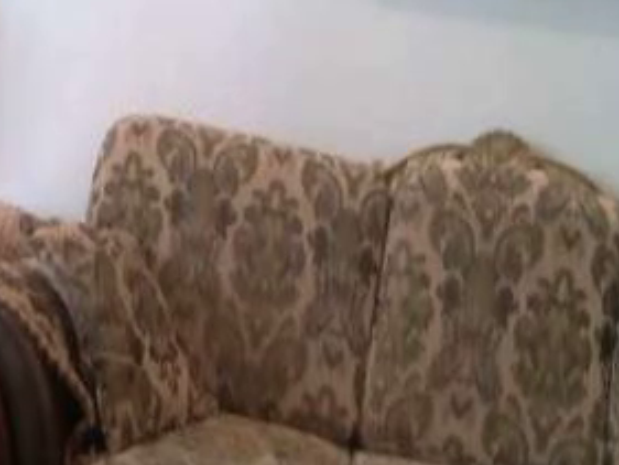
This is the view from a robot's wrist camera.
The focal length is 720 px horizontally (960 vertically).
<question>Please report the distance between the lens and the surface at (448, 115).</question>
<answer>2.10 meters</answer>
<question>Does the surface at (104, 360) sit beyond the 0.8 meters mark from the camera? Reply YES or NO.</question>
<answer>YES</answer>
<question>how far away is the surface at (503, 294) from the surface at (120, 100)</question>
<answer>1.15 meters</answer>
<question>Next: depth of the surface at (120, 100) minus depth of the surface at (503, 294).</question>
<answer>0.35 meters</answer>
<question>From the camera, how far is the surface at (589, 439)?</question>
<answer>1.74 meters</answer>
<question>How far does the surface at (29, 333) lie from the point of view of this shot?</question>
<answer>1.24 meters</answer>
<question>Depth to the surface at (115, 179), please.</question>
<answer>1.83 meters</answer>
